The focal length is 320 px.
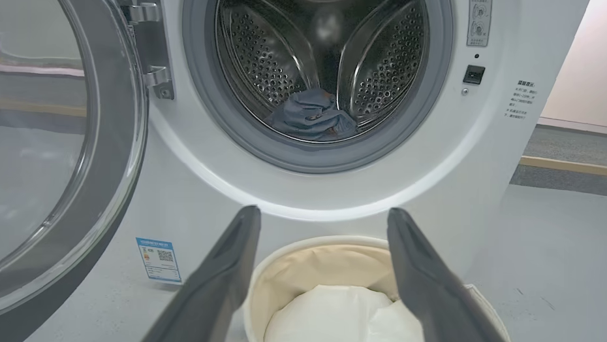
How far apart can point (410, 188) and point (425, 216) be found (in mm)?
53

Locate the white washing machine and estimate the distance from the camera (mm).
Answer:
[506,150], 414 mm

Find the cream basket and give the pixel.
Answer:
(284, 267)

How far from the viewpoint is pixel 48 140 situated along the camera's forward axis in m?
0.315

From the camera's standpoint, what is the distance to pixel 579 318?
2.093ft

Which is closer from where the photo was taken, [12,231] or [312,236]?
[12,231]

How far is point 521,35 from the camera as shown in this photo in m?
0.341

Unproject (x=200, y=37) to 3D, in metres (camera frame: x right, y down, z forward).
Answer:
(-0.127, -0.164, 0.413)

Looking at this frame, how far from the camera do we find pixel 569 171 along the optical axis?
3.465 ft

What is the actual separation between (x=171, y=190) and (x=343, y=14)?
50.0 centimetres

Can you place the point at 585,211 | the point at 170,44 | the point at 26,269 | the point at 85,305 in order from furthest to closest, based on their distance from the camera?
the point at 585,211
the point at 85,305
the point at 170,44
the point at 26,269

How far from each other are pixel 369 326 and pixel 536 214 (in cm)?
80.6

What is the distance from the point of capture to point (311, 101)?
583 millimetres

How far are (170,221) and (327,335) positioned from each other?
324 mm

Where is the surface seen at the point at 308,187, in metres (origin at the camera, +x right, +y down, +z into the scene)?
(0.008, 0.027, 0.518)

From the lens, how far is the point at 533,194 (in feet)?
3.475

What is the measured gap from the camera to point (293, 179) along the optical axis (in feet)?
1.690

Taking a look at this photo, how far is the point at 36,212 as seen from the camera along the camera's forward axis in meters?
0.316

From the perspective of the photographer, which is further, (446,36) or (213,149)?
(213,149)
